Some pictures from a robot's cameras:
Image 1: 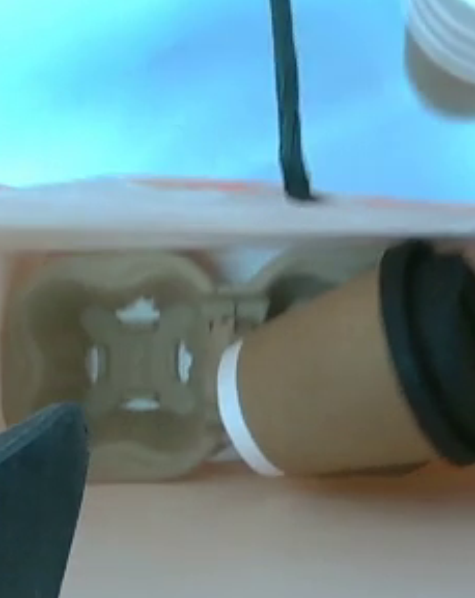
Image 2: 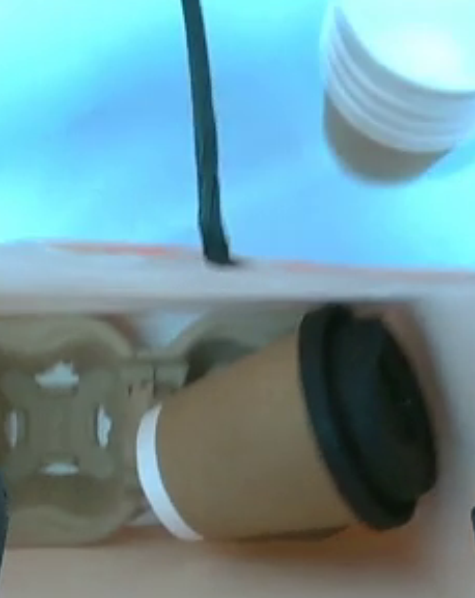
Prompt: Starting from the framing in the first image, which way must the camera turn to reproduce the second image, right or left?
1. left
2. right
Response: 2

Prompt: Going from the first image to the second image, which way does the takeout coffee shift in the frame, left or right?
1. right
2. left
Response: 2

